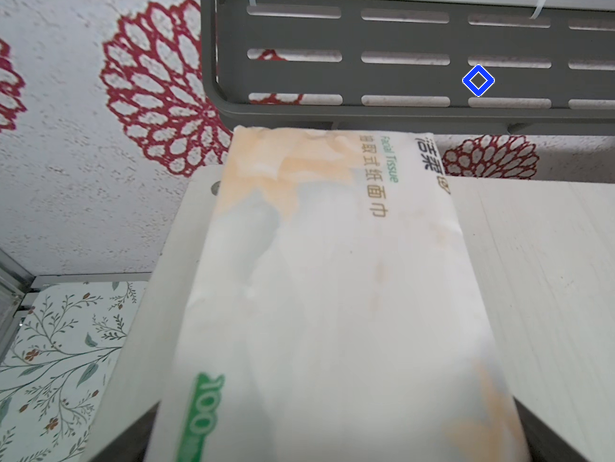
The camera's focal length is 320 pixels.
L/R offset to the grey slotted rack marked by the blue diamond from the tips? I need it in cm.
Just about 10.5 centimetres right.
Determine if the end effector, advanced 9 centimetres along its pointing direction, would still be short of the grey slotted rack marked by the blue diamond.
yes
